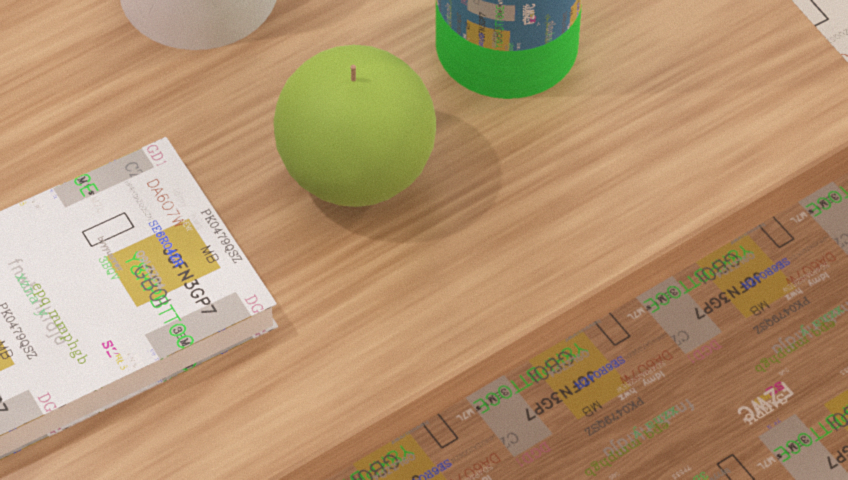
Work out how far the spot at (510, 19) is from the camera's viewpoint. Give it in feet. Roughly is fine. -> Roughly 5 ft
Along the viewing direction, how far away is the spot at (65, 150) (feet)? Roughly is fine. -> Roughly 5 ft
Where along the depth axis is the spot at (94, 336), counting from the camera (feet)? Roughly is fine. -> Roughly 4 ft
What depth would a depth sensor at the camera report for the spot at (156, 181) (feet)? Roughly is fine. -> Roughly 5 ft
